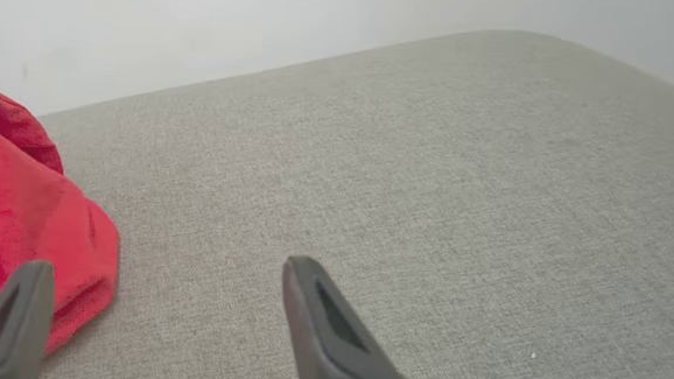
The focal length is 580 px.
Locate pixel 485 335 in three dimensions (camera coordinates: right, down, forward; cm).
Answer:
(5.4, 5.5, 22.8)

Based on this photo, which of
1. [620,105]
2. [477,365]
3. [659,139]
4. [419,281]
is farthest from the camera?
[620,105]

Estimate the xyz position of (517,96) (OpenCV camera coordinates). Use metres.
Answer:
(0.109, -0.057, 0.406)

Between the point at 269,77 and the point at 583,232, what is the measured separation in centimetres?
27.2

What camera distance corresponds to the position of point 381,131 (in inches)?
14.24

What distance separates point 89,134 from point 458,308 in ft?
0.910

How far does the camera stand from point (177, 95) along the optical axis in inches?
17.49

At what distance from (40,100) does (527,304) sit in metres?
0.549

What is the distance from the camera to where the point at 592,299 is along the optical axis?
244 millimetres

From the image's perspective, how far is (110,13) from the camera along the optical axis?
0.581 m

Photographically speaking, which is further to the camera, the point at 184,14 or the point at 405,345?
the point at 184,14

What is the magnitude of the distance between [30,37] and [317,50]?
1.020 feet

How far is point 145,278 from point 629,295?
196 mm

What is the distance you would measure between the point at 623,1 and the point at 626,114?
0.427 meters

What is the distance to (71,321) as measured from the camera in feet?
0.696

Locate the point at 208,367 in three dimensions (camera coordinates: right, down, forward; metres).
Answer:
(-0.048, 0.068, 0.210)

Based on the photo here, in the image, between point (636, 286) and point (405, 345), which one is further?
point (636, 286)

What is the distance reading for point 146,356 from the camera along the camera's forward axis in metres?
0.213

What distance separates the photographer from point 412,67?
1.529 ft

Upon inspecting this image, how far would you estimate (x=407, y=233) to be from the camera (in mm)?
276

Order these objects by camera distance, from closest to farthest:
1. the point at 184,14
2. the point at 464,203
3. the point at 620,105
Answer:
the point at 464,203 → the point at 620,105 → the point at 184,14

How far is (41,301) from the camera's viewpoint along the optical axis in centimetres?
9.1
